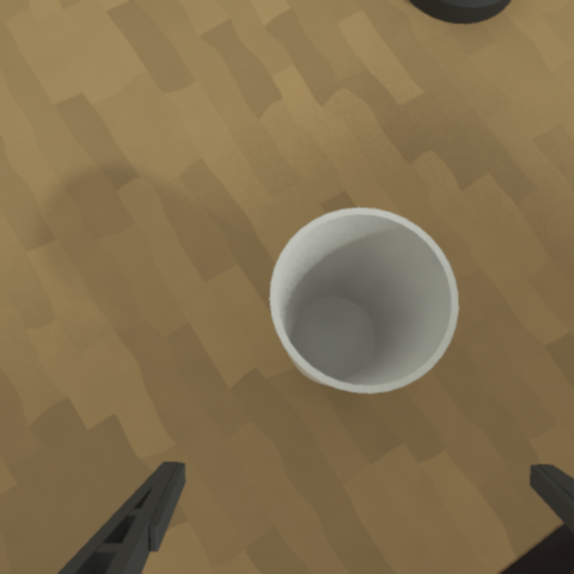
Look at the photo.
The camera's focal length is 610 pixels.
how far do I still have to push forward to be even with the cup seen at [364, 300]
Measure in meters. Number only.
0.210

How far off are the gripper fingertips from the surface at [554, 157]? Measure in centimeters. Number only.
32.6

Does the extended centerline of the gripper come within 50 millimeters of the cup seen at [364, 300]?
Yes

